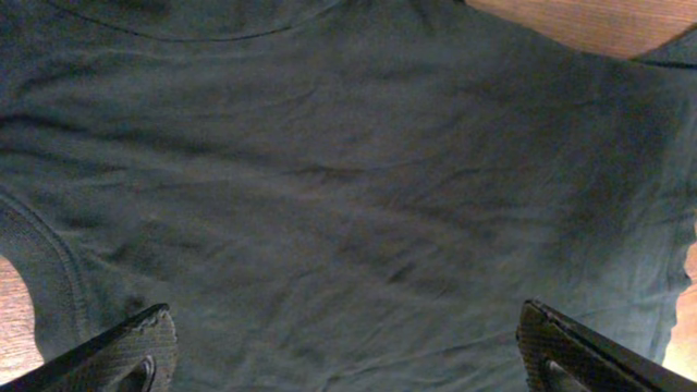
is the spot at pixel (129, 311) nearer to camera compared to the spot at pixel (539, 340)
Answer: no
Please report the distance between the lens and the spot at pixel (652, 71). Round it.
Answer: 0.29 meters
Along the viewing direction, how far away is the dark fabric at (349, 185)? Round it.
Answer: 0.21 meters
